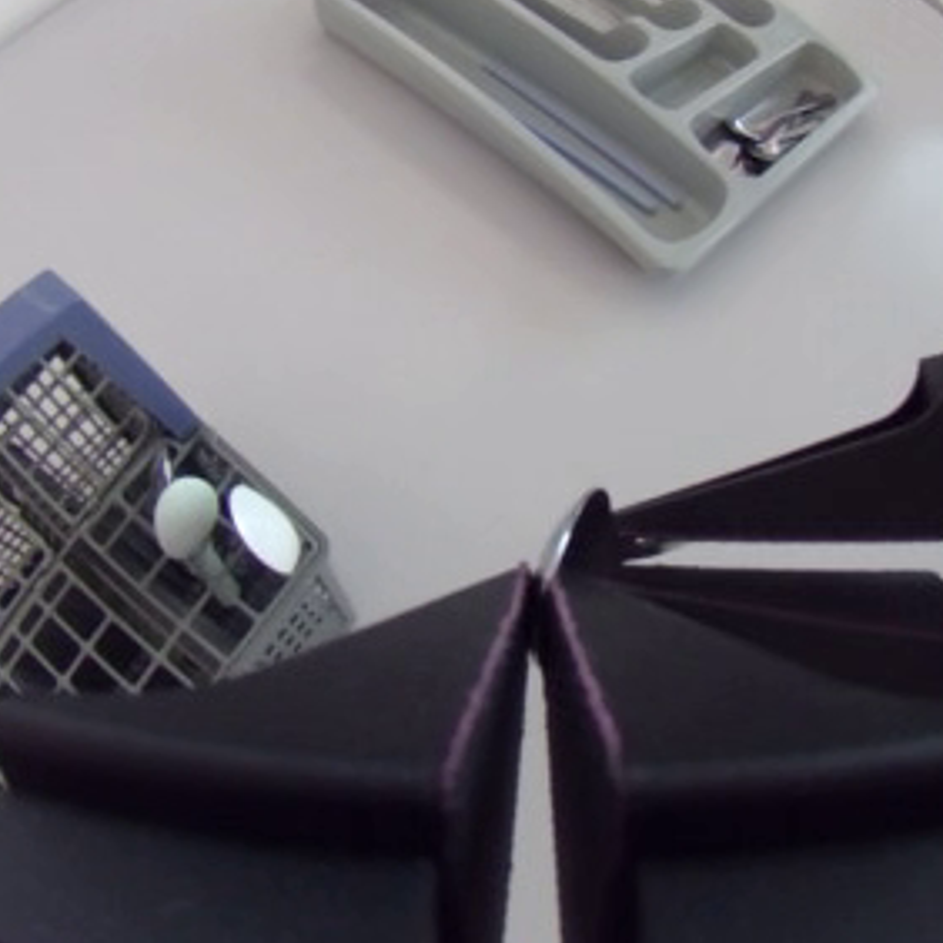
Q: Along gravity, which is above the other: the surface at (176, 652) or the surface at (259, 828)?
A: the surface at (259, 828)
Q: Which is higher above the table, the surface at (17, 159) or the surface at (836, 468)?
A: the surface at (836, 468)
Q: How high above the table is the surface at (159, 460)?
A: 12.5 cm
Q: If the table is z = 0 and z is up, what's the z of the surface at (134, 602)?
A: 11.9 cm
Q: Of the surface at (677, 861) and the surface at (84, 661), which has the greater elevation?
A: the surface at (677, 861)
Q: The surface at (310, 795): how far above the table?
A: 30.3 cm
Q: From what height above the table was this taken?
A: 34.8 cm
